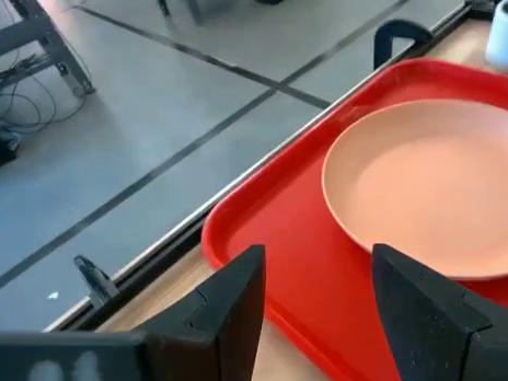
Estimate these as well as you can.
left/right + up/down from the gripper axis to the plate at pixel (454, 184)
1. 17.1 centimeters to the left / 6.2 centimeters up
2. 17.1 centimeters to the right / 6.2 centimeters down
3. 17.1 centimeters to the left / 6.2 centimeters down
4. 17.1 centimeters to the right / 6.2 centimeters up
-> 2. 17.1 centimeters to the right / 6.2 centimeters down
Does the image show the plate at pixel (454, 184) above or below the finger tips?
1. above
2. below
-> 1. above
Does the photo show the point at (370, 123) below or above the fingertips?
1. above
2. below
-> 1. above
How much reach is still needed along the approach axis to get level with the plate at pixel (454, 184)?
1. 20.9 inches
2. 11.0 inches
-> 2. 11.0 inches
